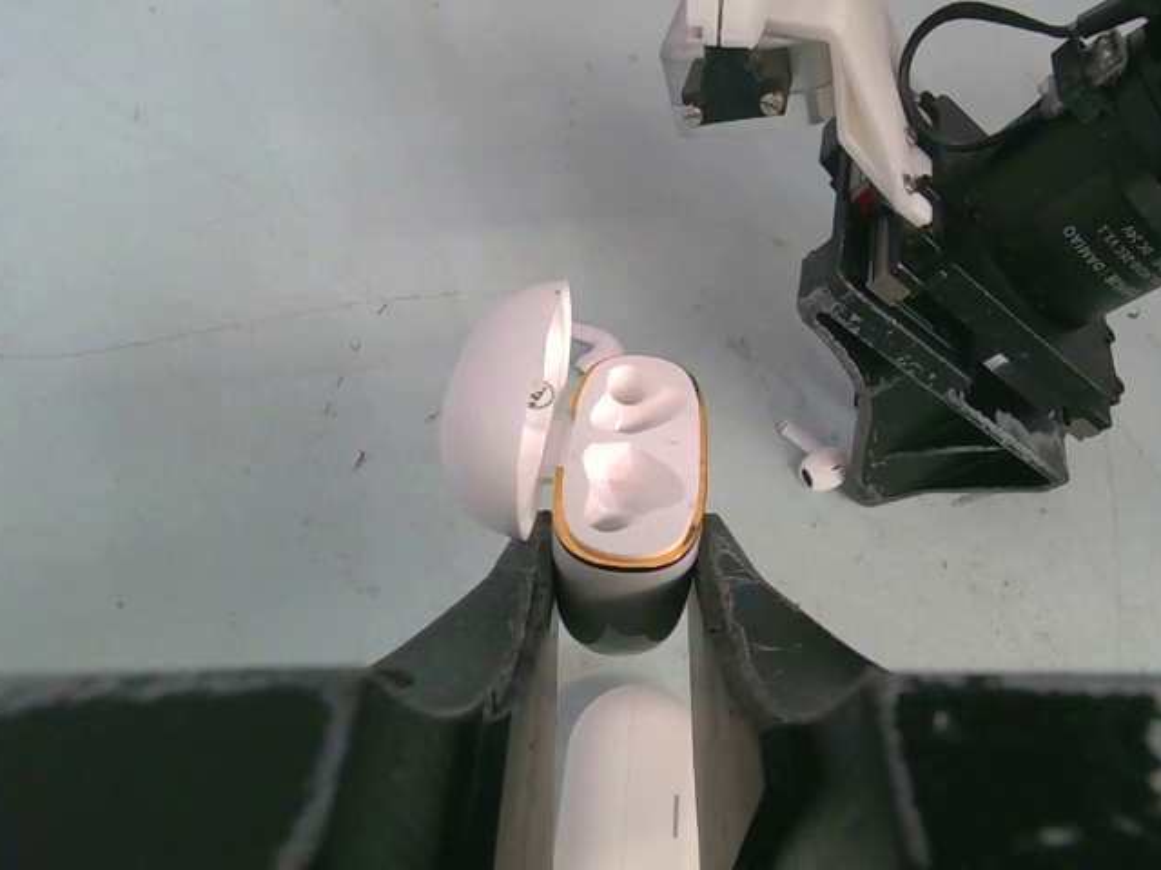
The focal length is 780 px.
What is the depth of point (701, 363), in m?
0.307
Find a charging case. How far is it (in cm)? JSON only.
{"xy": [612, 444], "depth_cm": 11.6}
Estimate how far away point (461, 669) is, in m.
0.078
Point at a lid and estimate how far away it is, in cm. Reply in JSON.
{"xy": [510, 367], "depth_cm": 11.1}
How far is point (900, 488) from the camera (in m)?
0.272
